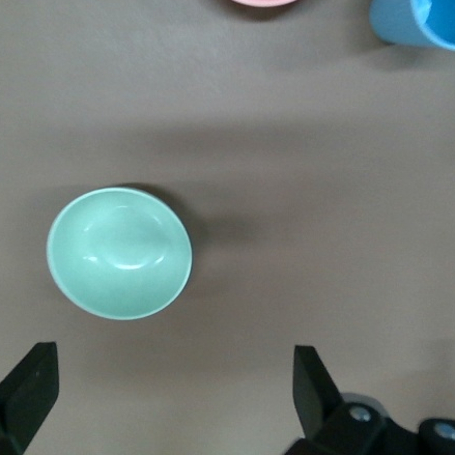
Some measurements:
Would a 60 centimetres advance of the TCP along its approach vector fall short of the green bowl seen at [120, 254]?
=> Nope
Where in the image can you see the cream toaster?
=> Cream toaster not found
